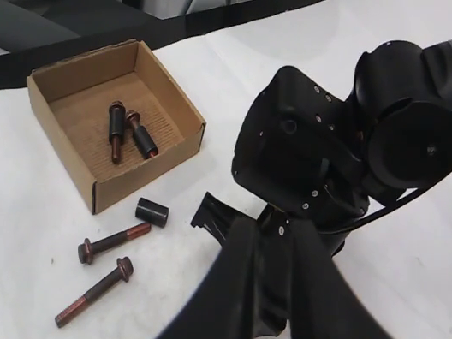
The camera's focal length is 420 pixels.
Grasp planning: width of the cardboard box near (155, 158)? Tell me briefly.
Looks like 5.8 inches.
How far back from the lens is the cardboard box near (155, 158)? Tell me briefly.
About 16.8 inches.
